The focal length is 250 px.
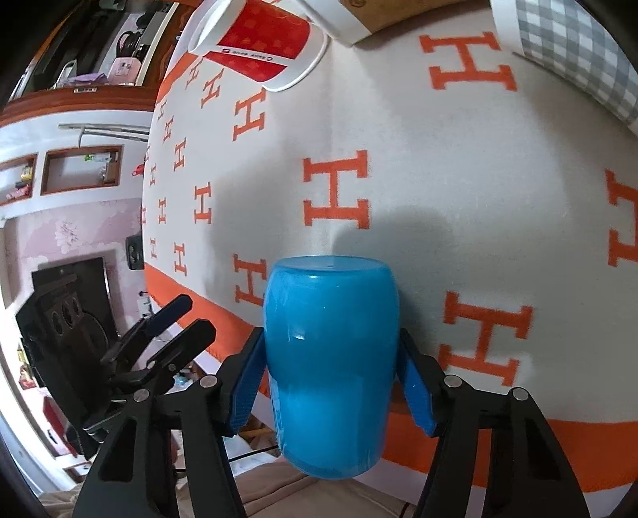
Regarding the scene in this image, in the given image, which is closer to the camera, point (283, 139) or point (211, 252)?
point (283, 139)

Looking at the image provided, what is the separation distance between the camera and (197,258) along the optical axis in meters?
0.260

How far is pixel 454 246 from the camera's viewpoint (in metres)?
0.104

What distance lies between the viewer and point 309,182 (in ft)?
0.483

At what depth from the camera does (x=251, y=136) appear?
0.572 ft

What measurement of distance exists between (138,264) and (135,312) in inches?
17.03

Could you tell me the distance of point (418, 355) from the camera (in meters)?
0.094

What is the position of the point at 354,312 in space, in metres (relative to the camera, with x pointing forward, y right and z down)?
(0.085, 0.009, 0.014)

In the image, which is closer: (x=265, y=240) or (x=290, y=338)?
(x=290, y=338)

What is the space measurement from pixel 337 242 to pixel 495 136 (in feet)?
0.345

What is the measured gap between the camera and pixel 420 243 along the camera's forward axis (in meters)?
0.114

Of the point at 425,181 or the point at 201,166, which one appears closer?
the point at 425,181

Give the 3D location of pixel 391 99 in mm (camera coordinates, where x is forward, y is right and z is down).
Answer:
(106, 34, -95)

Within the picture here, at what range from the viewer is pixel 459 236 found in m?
0.102

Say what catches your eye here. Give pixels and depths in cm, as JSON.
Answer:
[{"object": "orange-and-cream cloth", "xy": [458, 199], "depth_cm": 9.9}, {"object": "blue cup", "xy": [330, 366], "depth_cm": 8.4}]

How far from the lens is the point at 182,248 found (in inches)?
11.43

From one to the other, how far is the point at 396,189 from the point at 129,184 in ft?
6.444
